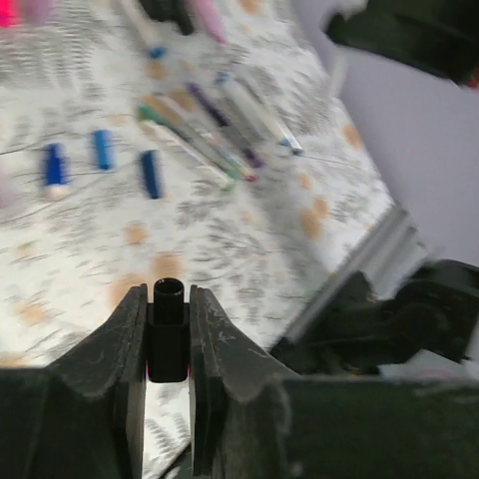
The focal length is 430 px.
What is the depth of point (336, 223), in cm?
53.1
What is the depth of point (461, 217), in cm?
63.0
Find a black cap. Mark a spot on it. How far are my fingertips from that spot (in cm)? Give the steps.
Where the fingertips would meet: pixel (174, 298), depth ≈ 14.9 cm
Black cap: pixel (168, 338), depth ≈ 12.3 cm
Ahead = object depth - fingertip depth = 12.3 - 14.9 = -2.6 cm
Right of the fingertips ≈ -0.1 cm
Down from the fingertips ≈ 0.8 cm
Distance = √(ahead² + right² + down²) = √((-2.6)² + (-0.1)² + 0.8²) = 2.7 cm
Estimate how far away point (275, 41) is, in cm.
57.1
